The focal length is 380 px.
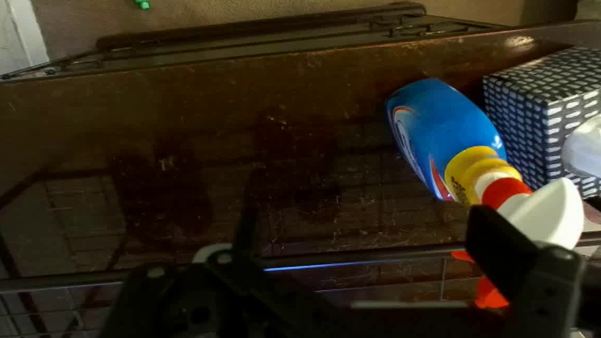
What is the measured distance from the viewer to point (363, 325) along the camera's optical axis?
80 mm

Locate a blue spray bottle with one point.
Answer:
(443, 128)

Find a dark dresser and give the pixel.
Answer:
[218,117]

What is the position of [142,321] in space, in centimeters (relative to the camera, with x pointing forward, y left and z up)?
(8.8, 3.6, -3.5)

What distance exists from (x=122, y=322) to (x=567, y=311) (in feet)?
0.328

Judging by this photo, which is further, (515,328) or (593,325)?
(593,325)

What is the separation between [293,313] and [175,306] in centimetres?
3.8

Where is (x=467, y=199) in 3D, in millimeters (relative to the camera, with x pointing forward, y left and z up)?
(339, -145, -27)

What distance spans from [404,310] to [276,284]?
33mm

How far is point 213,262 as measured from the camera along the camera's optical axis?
4.46 inches

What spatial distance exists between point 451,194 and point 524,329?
30.6 cm

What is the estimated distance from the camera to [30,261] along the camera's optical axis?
0.545 metres

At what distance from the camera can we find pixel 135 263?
21.77 inches

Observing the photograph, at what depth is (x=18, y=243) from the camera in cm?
53.2

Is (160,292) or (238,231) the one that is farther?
(238,231)

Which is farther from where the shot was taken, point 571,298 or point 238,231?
point 238,231

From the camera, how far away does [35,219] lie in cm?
51.8

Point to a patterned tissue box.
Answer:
(527, 107)

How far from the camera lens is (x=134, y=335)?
0.084 m

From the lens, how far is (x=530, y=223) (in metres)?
0.272
